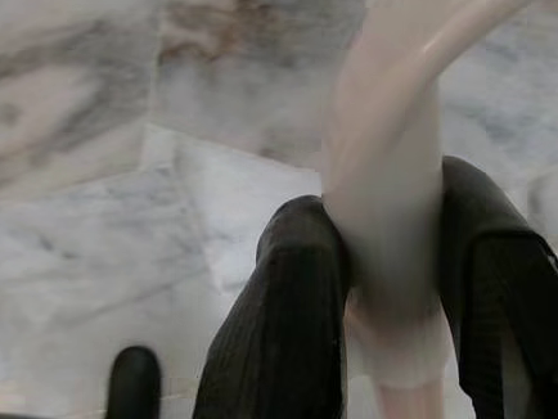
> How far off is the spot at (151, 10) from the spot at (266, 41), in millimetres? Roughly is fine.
approx. 209mm
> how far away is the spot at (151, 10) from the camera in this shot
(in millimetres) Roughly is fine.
approx. 866mm
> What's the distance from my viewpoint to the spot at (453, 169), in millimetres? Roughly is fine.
approx. 85mm
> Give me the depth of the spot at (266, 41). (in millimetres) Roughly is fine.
approx. 814mm
